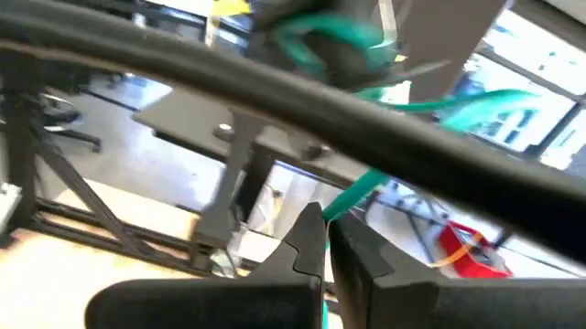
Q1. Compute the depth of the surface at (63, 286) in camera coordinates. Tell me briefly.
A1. Depth: 0.54m.

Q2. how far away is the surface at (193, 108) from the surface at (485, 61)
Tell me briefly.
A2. approx 3.40m

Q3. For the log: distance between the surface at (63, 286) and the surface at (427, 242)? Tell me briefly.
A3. Somewhere around 2.88m.

